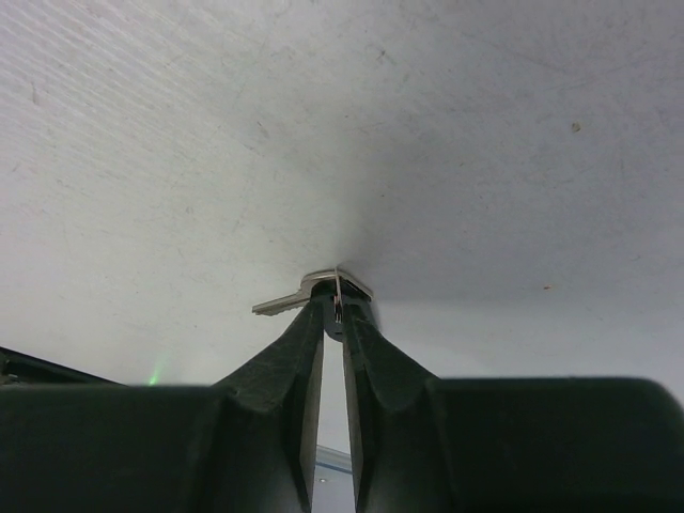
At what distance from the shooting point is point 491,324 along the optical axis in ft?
0.53

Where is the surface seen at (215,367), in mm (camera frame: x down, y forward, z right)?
(67, 249, -74)

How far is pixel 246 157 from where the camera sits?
0.11 meters

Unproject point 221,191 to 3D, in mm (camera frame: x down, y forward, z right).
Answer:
(-18, 119, -33)

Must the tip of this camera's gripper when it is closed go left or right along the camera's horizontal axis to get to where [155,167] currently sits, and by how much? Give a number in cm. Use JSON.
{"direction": "left", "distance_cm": 4.7}

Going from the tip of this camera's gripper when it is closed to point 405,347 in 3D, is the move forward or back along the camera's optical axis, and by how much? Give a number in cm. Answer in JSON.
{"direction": "forward", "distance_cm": 4.2}

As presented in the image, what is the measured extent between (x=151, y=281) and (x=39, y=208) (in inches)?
1.86

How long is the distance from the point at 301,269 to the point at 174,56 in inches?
3.13

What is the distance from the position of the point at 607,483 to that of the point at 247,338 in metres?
0.19

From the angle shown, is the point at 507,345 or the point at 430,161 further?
the point at 507,345

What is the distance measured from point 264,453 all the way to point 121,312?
175 millimetres

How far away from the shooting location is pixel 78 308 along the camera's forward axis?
0.662 ft

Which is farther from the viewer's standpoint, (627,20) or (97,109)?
(97,109)

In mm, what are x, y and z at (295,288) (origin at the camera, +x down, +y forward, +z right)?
(12, 159, -17)

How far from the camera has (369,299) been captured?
0.15 meters

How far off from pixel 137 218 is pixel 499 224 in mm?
111

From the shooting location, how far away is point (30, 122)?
0.10 metres

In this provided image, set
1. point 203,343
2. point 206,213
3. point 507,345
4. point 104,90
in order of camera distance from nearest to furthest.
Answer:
point 104,90
point 206,213
point 507,345
point 203,343

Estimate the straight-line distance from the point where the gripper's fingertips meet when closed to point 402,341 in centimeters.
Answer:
5.1

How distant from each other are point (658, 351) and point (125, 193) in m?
0.20

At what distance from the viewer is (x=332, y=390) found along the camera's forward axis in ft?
0.84

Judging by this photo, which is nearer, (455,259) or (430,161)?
(430,161)

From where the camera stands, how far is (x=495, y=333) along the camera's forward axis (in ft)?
0.56

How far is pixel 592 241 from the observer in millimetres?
117

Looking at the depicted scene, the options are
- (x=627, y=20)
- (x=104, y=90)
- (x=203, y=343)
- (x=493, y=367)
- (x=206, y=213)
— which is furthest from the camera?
(x=203, y=343)

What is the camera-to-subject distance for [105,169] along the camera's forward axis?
0.12 meters

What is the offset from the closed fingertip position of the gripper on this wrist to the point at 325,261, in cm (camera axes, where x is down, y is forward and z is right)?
(-1.7, -0.8, -0.2)
